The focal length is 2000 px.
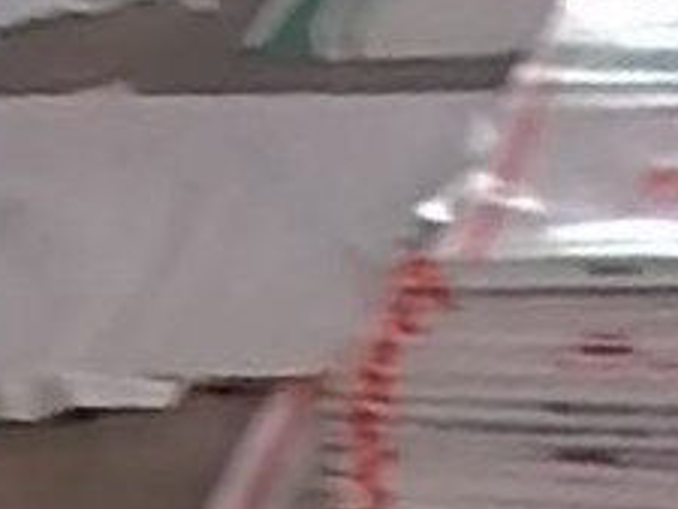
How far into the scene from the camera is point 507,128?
1.817 m

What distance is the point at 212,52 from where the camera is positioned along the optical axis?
8.589ft

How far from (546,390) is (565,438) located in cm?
3.5

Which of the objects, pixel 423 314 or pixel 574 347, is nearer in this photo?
pixel 574 347

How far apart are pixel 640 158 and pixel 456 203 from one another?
16.6 cm

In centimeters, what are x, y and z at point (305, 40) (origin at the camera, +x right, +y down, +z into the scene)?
(-3.8, -25.0, 237.0)

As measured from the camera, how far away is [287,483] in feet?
4.420

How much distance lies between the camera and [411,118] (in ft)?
6.963

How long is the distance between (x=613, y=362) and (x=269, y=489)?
10.10 inches

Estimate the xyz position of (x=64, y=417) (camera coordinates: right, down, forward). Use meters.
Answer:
(-0.210, 0.126, 1.580)

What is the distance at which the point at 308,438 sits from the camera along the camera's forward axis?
4.482 ft

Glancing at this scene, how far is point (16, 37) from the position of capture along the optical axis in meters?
2.752

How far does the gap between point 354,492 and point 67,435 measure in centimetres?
32.1

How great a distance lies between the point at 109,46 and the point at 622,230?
1391 mm

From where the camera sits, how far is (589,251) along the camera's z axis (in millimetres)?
1398

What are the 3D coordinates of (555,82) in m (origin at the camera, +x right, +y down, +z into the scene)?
(0.190, -0.151, 1.754)

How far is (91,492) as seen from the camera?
1.429 meters

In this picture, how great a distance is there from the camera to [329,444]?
1.353 metres

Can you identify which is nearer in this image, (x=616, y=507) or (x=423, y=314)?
(x=616, y=507)

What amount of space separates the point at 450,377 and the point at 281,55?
48.17 inches
